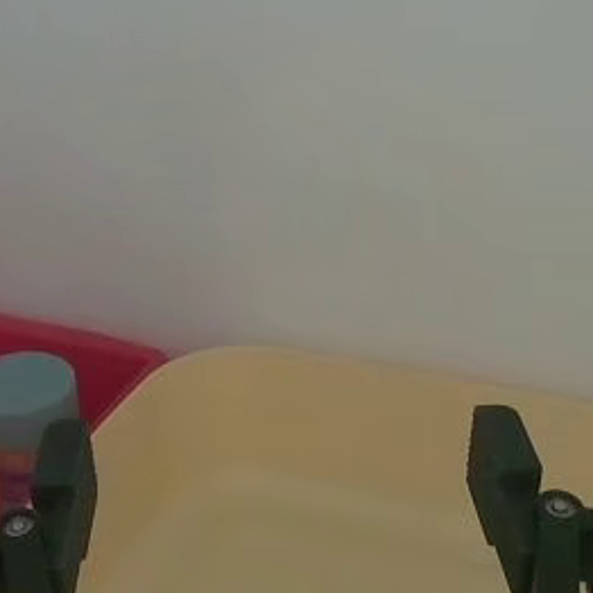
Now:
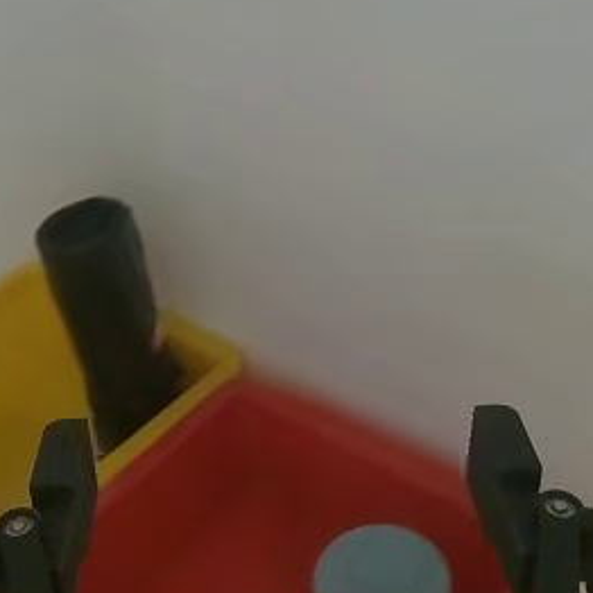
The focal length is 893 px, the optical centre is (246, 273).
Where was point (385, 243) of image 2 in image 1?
[13, 144]
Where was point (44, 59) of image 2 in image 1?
out of view
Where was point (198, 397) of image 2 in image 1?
out of view
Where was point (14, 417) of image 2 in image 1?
out of view
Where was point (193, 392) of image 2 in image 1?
out of view
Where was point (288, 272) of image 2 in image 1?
out of view
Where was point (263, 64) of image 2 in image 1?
out of view
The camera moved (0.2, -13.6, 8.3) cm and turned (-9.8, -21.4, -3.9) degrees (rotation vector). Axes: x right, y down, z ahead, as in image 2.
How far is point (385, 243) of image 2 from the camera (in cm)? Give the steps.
In image 1: (13, 144)
Lens distortion: small
Without the rotation = (13, 144) rotated by (9.8, 21.4, 3.9) degrees = (365, -18)
Shift in y = -18 − 243 = -261 px
Pixels from centre = -18 − 273 = -291 px
Depth = (focal length × move down − pixels from centre × move ahead) ÷ shift = (893 × (-13.6) − (-291) × 8.3) ÷ (-261) = (-12144.8 − (-2415.3)) ÷ (-261) = -9729.5 ÷ (-261) = 37.3 cm
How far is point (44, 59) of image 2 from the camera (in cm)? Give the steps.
In image 1: out of view, so can't triangulate
Depth by eye ≈ 45.9 cm
